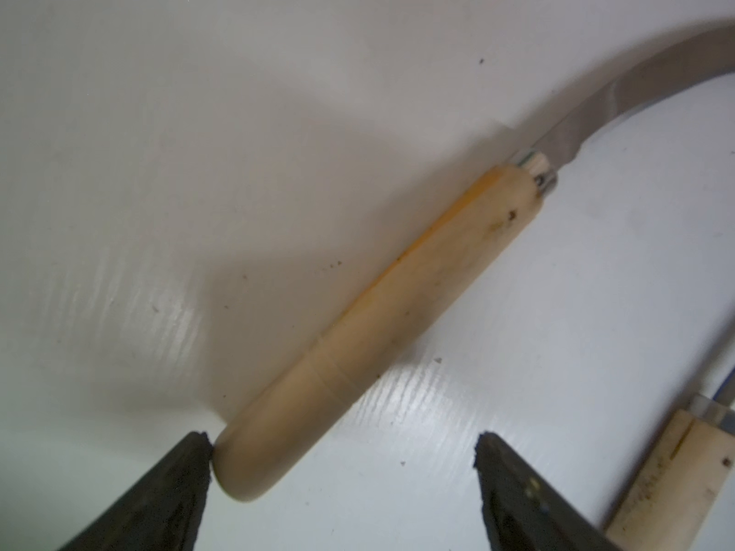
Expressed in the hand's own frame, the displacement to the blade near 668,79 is 4 inches to the right, 4 inches up and 2 inches forward.
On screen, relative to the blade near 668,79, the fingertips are lower.
